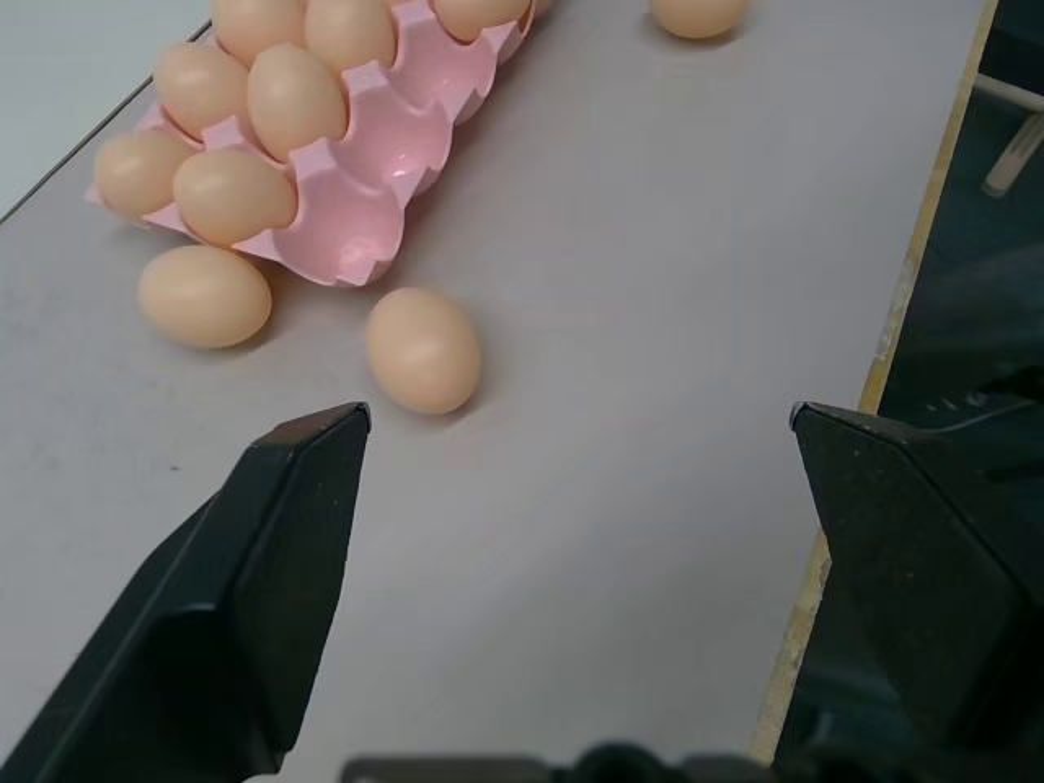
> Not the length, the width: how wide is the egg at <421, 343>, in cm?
3.8
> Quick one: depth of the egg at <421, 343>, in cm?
21.2
